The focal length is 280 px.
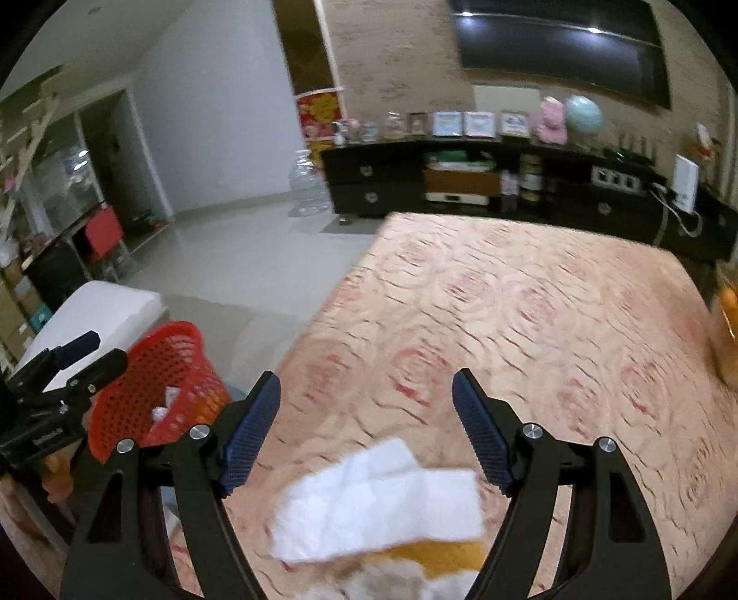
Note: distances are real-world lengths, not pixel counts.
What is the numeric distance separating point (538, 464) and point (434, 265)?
1.217 feet

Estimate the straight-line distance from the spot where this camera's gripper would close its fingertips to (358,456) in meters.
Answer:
0.121

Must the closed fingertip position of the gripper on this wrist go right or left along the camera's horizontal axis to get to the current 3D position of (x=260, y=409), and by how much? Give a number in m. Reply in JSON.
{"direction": "left", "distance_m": 0.038}

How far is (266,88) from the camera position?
1520mm

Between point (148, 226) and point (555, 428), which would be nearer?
point (555, 428)

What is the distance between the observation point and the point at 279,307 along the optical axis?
1.087 m

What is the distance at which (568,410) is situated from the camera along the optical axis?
20.1 cm

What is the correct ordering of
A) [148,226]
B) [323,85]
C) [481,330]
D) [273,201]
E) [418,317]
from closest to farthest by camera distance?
[481,330] → [418,317] → [323,85] → [273,201] → [148,226]

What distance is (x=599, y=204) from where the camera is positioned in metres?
0.820

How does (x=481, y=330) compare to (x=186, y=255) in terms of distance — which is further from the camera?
(x=186, y=255)

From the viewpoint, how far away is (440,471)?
18.4cm

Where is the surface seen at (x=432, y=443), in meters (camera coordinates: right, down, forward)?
(0.055, 0.117, 0.214)

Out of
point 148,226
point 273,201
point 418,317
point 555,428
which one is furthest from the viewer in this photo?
point 148,226

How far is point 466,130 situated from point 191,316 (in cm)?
151.3

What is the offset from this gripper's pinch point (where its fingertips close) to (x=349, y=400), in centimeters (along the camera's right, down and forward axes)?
(-1.7, 5.7, 13.3)

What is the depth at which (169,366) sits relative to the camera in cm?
33.0

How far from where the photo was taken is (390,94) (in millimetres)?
1317

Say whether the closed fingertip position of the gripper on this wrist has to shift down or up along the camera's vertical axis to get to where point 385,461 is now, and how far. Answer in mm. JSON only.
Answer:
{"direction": "down", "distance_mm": 91}

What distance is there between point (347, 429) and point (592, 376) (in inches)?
9.96

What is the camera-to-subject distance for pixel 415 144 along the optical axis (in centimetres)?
109.3

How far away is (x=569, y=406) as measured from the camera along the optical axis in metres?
0.203

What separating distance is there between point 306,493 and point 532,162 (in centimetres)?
142.9

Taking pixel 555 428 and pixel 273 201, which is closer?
pixel 555 428

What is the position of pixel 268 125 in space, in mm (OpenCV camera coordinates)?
(-733, -1330, 1732)

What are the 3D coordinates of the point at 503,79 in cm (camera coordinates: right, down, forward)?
(71.5, -116.8, 100.7)

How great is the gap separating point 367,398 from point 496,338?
0.499 ft

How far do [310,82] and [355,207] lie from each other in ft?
3.139
